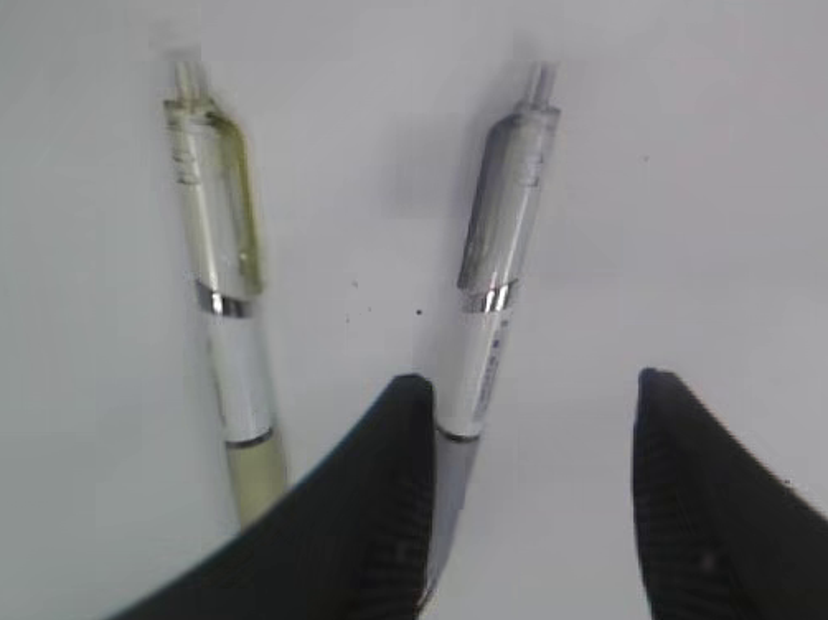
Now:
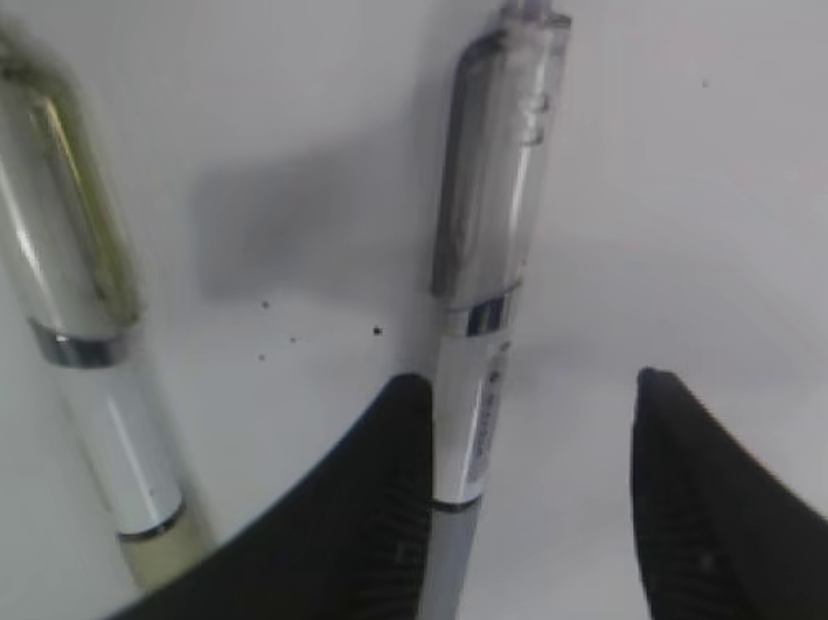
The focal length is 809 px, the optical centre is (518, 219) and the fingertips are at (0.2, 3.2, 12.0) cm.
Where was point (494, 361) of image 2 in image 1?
[496, 333]
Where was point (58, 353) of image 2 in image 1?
[210, 305]
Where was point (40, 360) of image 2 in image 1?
[197, 307]
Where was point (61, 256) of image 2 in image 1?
[224, 241]
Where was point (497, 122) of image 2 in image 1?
[510, 171]
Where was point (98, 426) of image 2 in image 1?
[226, 360]
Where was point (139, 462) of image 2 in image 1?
[248, 390]
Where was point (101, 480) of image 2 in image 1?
[221, 401]
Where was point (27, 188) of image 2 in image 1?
[211, 194]
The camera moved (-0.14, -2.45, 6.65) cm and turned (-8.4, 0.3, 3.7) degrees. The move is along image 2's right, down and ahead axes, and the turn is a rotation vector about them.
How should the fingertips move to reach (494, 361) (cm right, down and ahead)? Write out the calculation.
Match in image 1: (496, 333)
Lens distortion: small
Without the rotation = (496, 333) rotated by (8.4, -0.3, -3.7) degrees = (496, 215)
Disparity in y = 215 − 361 = -146 px
Pixels from centre = 215 − 219 = -4 px
Depth = (focal length × move down − pixels from centre × move ahead) / disparity = (809 × (-2.45) − (-4) × 6.65) / (-146) = (-1982.05 − (-26.6)) / (-146) = -1955.45 / (-146) = 13.4 cm
Right of the camera = (x − centre x) × depth / focal length = (494 − 518) × 13.4 / 809 = -0.4 cm
Down from the camera = (y − centre y) × depth / focal length = (361 − 219) × 13.4 / 809 = 2.4 cm
Offset = (right, down, depth) − fingertips = (-0.4, 2.4, 13.4) − (0.2, 3.2, 12.0) = (-0.6, -0.8, 1.4) cm
Would closing now pinch that exact spot? no
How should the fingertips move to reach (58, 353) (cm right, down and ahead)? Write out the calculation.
Match in image 1: (210, 305)
Lens distortion: small
Without the rotation = (210, 305) rotated by (8.4, -0.3, -3.7) degrees = (210, 206)
Disparity in x = 210 − 58 = 152 px
Pixels from centre = 210 − 518 = -308 px
Depth = (focal length × move right − pixels from centre × move ahead) / disparity = (809 × (-0.14) − (-308) × 6.65) / 152 = (-113.26 − (-2048.2)) / 152 = 1934.94 / 152 = 12.7 cm
Right of the camera = (x − centre x) × depth / focal length = (58 − 518) × 12.7 / 809 = -7.2 cm
Down from the camera = (y − centre y) × depth / focal length = (353 − 219) × 12.7 / 809 = 2.1 cm
Offset = (right, down, depth) − fingertips = (-7.2, 2.1, 12.7) − (0.2, 3.2, 12.0) = (-7.4, -1.1, 0.7) cm
Would closing now pinch that exact spot? no
